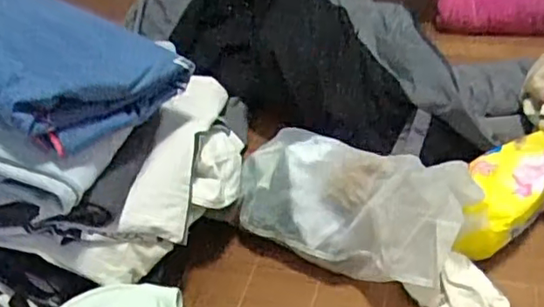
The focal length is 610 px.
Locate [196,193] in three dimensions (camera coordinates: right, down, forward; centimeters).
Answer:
(-7.9, 4.4, 64.9)

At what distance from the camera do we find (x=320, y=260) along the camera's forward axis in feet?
2.190

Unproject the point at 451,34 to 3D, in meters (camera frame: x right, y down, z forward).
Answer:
(0.344, -0.225, 1.159)

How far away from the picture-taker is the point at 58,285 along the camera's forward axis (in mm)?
621

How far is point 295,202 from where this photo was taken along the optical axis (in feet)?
2.238

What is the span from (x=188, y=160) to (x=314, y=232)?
0.159 m

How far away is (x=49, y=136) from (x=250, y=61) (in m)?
0.536

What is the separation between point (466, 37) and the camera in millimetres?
1171

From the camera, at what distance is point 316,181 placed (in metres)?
0.682

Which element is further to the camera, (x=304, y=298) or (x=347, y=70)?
(x=347, y=70)

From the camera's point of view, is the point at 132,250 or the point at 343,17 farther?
the point at 343,17

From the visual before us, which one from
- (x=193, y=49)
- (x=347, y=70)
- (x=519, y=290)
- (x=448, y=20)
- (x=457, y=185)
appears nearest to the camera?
(x=457, y=185)

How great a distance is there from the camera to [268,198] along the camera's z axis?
2.273 ft

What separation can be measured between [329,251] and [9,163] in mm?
330

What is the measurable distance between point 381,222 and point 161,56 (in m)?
0.273

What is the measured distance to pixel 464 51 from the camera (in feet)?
3.625

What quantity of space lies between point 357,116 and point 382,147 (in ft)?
0.181

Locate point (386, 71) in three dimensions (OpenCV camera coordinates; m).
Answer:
(0.156, -0.110, 0.825)

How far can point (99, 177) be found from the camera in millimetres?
588

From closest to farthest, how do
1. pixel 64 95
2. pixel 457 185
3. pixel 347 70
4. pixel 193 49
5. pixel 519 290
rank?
pixel 64 95 → pixel 457 185 → pixel 519 290 → pixel 347 70 → pixel 193 49

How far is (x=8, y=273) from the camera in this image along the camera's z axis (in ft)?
2.118

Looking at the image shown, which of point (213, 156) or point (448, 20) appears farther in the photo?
point (448, 20)

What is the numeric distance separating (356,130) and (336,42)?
151 mm
